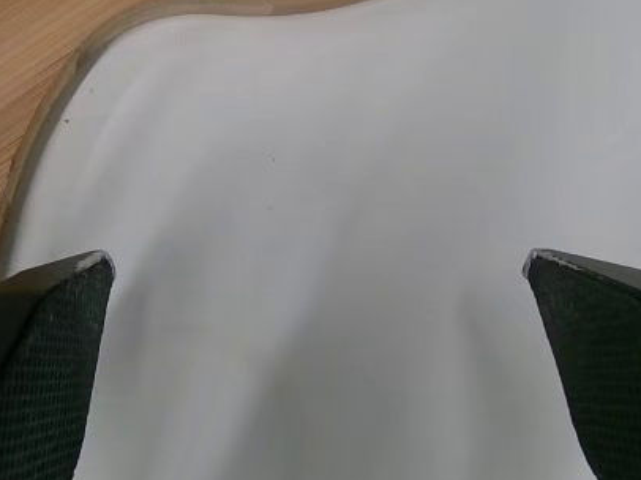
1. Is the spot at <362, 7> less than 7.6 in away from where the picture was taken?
Yes
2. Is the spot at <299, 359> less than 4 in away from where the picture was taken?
No
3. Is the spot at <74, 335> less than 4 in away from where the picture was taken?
Yes
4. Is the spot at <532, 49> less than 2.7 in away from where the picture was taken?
No
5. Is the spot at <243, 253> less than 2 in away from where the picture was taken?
No
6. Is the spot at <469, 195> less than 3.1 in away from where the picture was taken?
No
